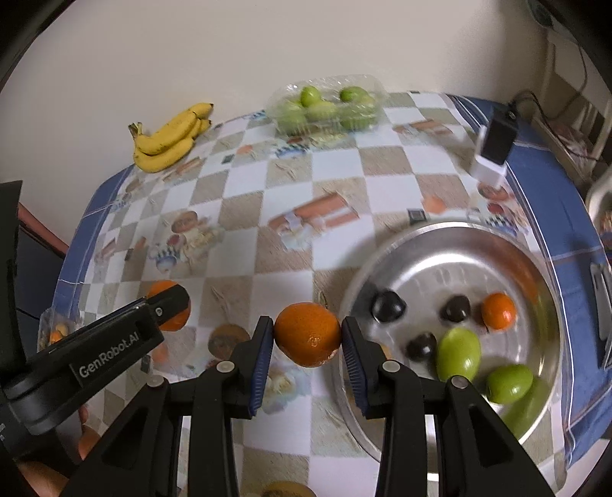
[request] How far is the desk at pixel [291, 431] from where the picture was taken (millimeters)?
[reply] about 175 mm
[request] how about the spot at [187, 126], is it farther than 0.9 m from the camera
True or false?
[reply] false
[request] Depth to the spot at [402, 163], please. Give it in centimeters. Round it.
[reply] about 28 cm
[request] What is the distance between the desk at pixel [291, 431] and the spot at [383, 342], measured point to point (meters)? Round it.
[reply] about 0.12 m
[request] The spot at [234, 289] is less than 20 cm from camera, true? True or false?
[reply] false
